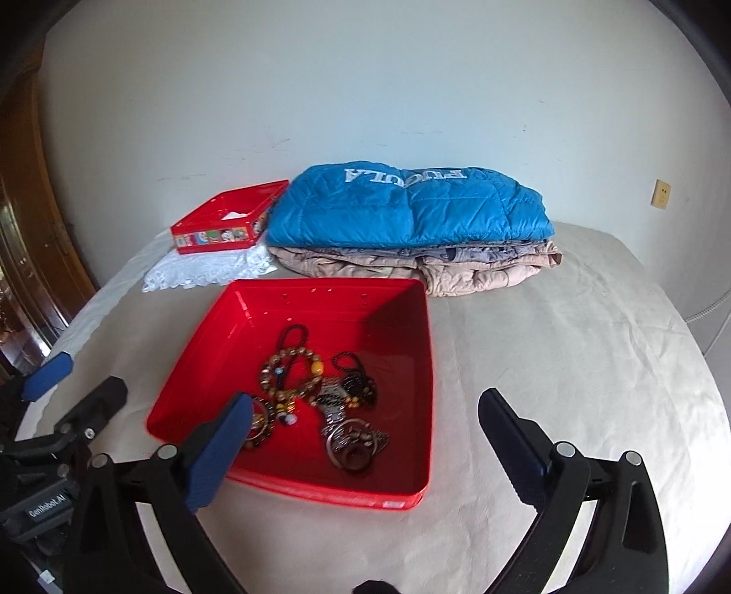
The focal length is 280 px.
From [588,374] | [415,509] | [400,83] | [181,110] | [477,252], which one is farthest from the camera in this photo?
[181,110]

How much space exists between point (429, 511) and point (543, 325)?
0.28 meters

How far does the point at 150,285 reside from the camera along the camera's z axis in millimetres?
476

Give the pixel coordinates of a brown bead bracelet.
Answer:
[293,370]

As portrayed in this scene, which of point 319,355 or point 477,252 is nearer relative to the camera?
point 319,355

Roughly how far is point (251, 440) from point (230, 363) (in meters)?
0.12

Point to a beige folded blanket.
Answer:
(457, 270)

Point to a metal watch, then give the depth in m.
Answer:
(331, 402), 0.263 m

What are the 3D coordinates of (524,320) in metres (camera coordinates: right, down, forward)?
(0.218, 0.013, 0.342)

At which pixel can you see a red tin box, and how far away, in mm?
(224, 224), 487 mm

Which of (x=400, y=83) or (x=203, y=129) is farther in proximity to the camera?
(x=203, y=129)

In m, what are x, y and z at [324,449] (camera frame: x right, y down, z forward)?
(-0.038, 0.130, 0.242)

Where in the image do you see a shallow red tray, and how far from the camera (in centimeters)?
[192, 398], 26.3 centimeters

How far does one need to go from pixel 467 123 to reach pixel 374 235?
1.300 ft

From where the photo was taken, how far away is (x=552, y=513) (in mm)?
40

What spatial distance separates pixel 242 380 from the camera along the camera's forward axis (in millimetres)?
306

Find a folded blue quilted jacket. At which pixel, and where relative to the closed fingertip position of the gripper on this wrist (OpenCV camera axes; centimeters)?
(407,206), offset (6.4, -19.8, 27.8)

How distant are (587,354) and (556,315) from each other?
0.08m

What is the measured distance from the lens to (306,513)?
0.631ft

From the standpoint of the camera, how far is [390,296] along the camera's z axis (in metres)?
0.34

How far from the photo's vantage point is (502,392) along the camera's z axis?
267 mm

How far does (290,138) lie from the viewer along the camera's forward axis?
58.0 centimetres

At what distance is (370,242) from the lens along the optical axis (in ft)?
1.35
